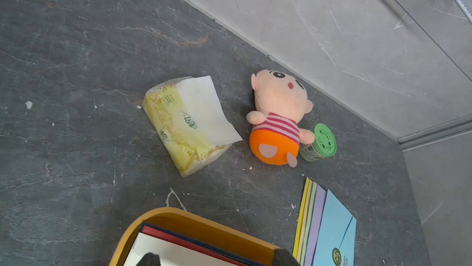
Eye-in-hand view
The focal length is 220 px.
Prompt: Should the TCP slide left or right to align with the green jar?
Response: right

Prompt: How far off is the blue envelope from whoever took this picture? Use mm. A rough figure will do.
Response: 419 millimetres

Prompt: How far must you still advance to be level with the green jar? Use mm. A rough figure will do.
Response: 328 millimetres

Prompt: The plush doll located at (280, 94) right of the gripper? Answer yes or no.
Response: yes

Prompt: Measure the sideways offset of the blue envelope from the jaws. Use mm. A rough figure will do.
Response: 228 millimetres right

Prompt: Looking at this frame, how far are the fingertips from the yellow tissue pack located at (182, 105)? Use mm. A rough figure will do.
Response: 251 millimetres

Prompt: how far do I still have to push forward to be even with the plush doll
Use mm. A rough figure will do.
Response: 317 millimetres

